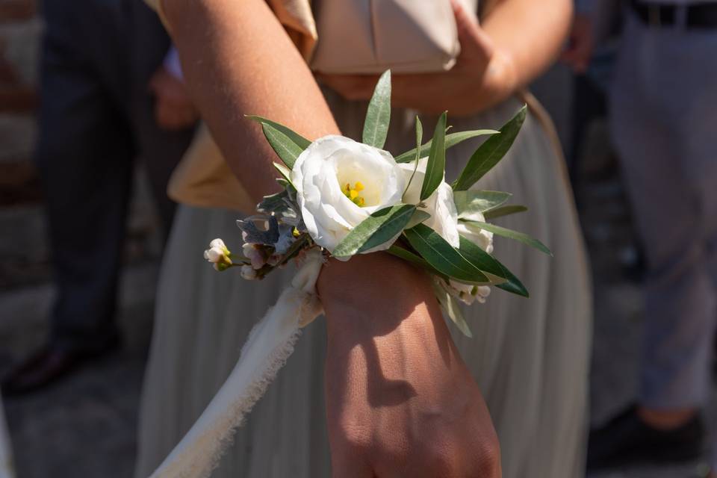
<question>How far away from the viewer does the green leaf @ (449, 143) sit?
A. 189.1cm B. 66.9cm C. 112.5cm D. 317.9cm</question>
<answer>B</answer>
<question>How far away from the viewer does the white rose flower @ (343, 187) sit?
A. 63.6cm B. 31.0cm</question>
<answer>A</answer>
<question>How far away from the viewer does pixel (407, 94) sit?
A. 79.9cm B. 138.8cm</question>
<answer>A</answer>
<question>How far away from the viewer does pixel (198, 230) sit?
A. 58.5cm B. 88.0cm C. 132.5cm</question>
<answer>B</answer>
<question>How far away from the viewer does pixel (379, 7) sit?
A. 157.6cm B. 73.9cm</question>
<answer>B</answer>
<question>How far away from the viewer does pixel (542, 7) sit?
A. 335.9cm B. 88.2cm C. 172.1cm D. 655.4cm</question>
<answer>B</answer>
